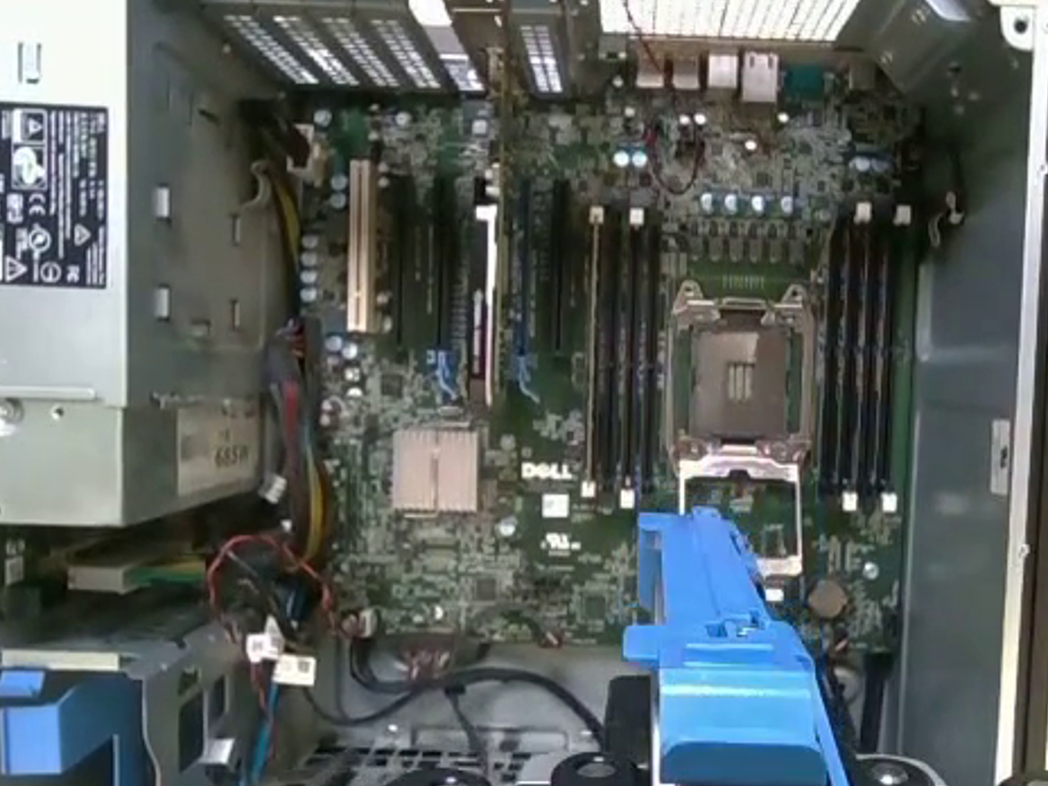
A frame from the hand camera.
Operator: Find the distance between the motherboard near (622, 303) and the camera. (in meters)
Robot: 0.467m or so.
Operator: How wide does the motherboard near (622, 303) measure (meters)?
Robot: I'd say 0.309m.
